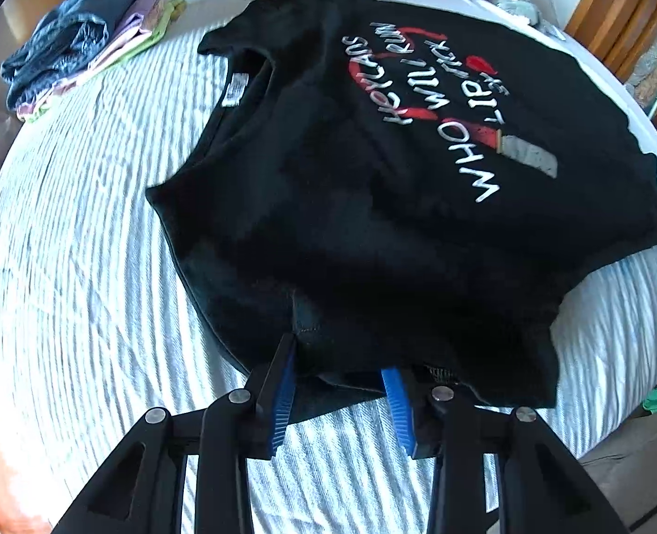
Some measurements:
The point at (204, 251) appears at a camera distance of 15 cm.
The nearer to the camera, of the point at (349, 370) and the point at (542, 314), is the point at (349, 370).
Looking through the camera, the point at (370, 433) is about 12 cm away.
The distance between the lens and the point at (184, 437) is 6 cm.
The depth gap between the point at (490, 440) and the farther point at (362, 377) is 5 cm.
The distance of the point at (370, 433) from the point at (349, 370) is about 5 cm.
